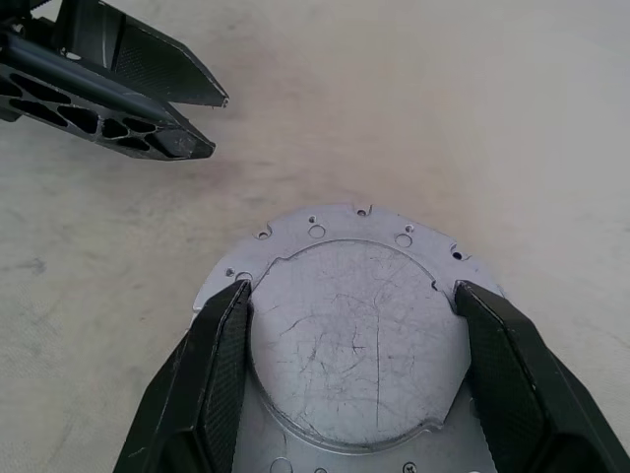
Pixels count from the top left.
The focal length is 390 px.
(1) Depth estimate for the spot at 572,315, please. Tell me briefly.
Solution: I'd say 12.6 centimeters.
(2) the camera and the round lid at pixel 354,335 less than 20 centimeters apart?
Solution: yes
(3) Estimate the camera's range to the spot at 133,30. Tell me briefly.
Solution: About 16.4 centimeters.
